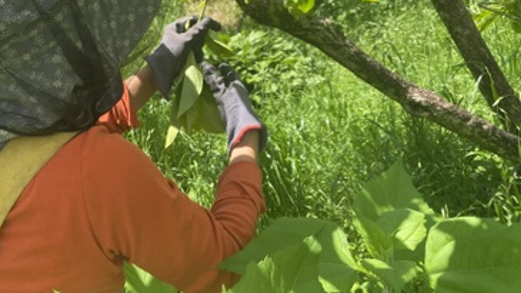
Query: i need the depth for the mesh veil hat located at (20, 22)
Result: 3.9 feet.
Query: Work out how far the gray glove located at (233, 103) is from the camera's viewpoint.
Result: 5.6 feet.
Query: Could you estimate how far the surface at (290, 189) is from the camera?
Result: 7.3 feet.
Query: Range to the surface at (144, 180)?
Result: 4.2 feet.
